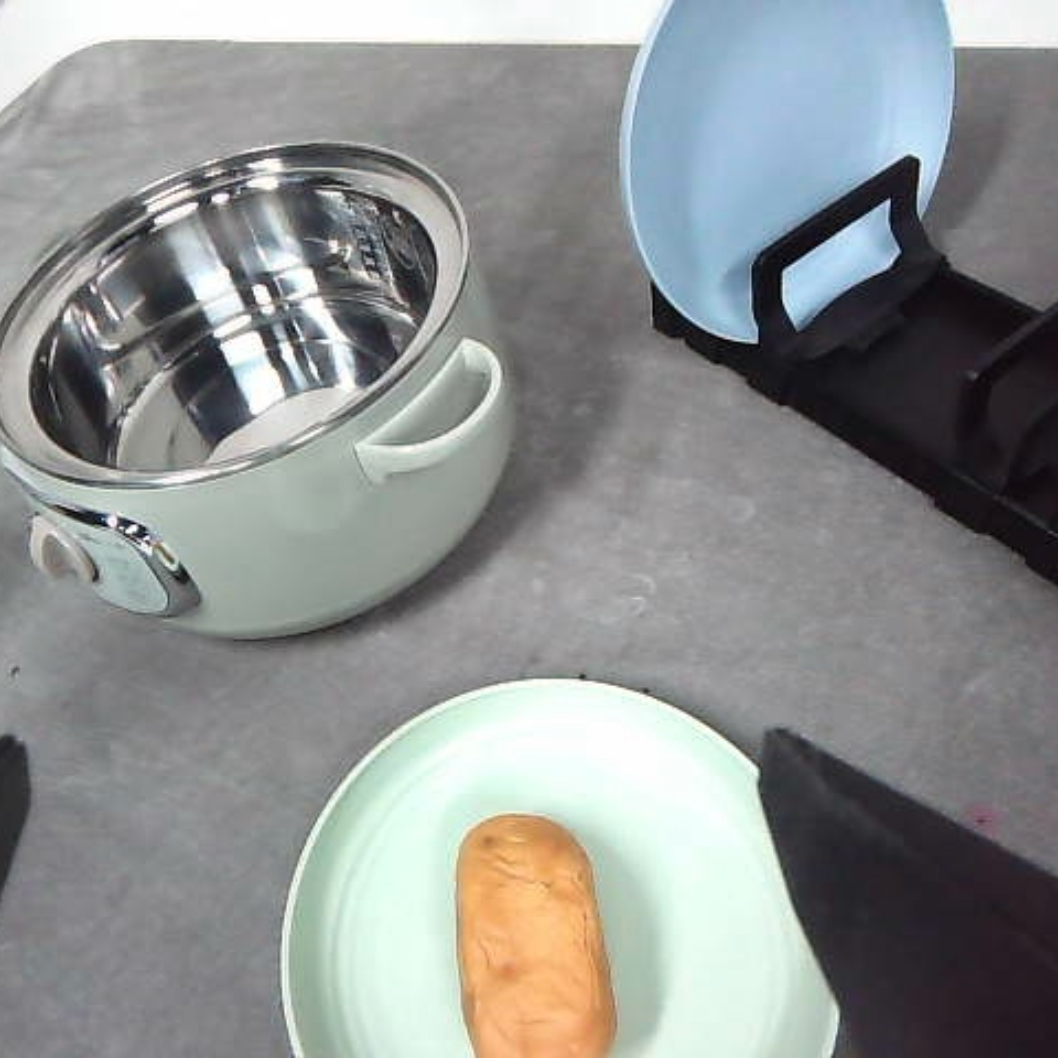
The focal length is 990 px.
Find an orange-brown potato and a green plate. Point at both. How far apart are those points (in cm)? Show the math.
Orange-brown potato: at (534, 964), depth ≈ 33.2 cm
Green plate: at (715, 970), depth ≈ 35.8 cm
Offset in the image plane ≈ 7.0 cm
Depth offset = 35.8 − 33.2 = 2.6 cm
Total distance = √(offset in the image plane² + depth offset²) = √(7.0² + 2.6²) = 7.5 cm
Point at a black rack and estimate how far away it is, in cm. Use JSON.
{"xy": [926, 369], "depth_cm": 49.4}
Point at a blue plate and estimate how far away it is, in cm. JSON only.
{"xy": [768, 104], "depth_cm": 49.5}
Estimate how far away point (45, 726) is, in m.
0.50
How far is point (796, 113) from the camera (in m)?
0.50
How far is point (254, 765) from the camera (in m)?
0.46
